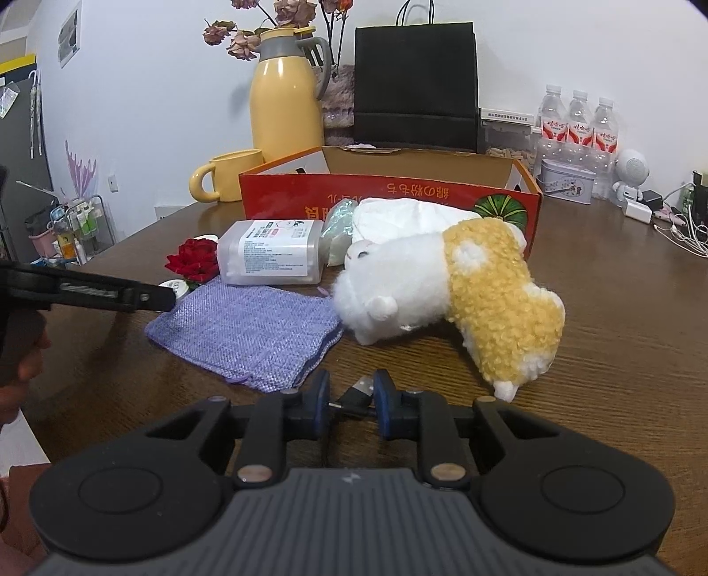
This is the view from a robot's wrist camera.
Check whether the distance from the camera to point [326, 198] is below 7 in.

no

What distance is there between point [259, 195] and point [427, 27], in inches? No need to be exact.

19 in

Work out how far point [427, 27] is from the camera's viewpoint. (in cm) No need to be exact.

46 cm

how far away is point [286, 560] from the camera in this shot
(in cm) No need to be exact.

3 cm

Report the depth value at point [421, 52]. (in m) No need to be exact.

0.50 m

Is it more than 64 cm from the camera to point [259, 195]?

no

